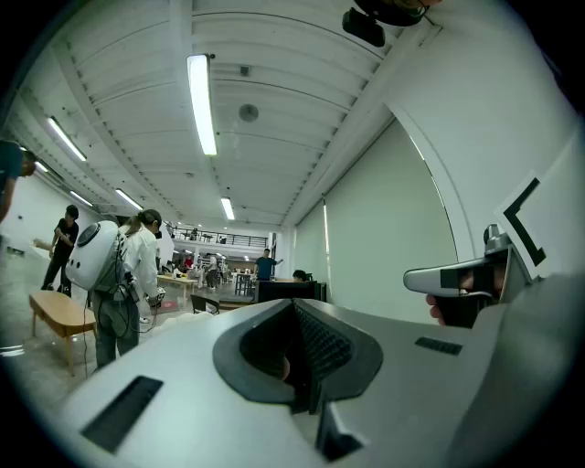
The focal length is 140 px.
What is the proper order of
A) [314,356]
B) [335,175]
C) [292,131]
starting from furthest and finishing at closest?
[335,175] > [292,131] > [314,356]

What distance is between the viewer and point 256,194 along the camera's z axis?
333.6 cm

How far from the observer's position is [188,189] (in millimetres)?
2923

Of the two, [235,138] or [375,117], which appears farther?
[235,138]

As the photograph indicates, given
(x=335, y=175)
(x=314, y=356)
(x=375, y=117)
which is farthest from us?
(x=335, y=175)

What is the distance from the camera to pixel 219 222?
424.8cm

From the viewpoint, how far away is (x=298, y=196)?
3.396 m

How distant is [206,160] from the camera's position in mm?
2098

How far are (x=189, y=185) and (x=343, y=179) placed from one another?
3.409 m

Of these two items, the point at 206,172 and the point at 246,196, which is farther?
the point at 246,196

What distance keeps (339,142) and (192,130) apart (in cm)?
225.1

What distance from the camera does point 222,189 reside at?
307.8cm

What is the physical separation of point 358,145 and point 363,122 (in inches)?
14.94

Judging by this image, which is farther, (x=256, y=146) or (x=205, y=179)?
(x=205, y=179)

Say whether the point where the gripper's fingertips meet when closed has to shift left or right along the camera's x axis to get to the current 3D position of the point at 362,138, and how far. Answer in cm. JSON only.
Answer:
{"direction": "right", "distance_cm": 99.0}

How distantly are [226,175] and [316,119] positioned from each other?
204.2cm

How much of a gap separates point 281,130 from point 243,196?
80.28 inches

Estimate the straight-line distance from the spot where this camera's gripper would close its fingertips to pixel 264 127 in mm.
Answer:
2262

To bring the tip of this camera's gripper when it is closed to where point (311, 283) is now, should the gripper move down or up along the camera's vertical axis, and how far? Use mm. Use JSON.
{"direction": "down", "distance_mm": 326}

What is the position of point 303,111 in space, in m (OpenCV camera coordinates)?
(0.145, -1.597, 1.463)

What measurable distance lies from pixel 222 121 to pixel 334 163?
5.889 feet

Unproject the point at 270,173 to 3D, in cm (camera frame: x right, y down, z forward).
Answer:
(-44.2, -122.3, 264.8)

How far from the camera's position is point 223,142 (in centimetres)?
185.3

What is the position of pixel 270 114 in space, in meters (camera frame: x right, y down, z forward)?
(-0.290, -1.584, 1.493)

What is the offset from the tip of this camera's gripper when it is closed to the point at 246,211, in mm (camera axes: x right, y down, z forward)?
(-1382, -714, 3911)

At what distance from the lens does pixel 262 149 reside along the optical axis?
207.0 centimetres

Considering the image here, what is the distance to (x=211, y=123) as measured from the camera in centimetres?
120.1
